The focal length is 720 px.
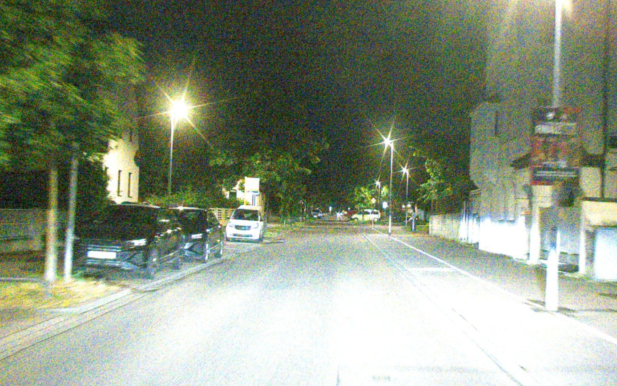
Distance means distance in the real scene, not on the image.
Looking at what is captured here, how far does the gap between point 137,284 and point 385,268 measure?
7.71m

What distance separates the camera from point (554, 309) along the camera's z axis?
10.8 m

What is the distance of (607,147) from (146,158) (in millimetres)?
29793

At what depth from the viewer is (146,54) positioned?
1203cm

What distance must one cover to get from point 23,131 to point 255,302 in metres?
4.37

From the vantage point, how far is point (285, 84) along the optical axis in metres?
46.3

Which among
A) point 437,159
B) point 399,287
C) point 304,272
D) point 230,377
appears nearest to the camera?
point 230,377

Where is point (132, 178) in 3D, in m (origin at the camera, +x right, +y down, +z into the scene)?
(-10.31, -0.78, 43.12)

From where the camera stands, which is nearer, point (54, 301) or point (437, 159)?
point (54, 301)

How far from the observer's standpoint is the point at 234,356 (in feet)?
25.0

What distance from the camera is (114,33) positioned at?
42.8ft

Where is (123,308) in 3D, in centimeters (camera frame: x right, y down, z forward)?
(-281, 168, 1115)

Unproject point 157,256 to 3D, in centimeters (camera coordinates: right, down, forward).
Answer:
(-327, 130, 1580)

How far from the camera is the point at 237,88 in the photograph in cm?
4465

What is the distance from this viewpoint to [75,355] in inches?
302

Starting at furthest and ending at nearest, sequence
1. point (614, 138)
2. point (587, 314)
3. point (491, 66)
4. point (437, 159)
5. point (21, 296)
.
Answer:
point (437, 159)
point (491, 66)
point (614, 138)
point (21, 296)
point (587, 314)

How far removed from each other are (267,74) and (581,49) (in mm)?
24920

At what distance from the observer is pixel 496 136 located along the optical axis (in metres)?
27.5

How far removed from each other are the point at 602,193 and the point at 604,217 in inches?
151

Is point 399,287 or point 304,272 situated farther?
point 304,272

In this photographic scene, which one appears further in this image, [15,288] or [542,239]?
[542,239]

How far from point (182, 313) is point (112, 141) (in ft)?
9.73

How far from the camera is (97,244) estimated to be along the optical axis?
15319mm
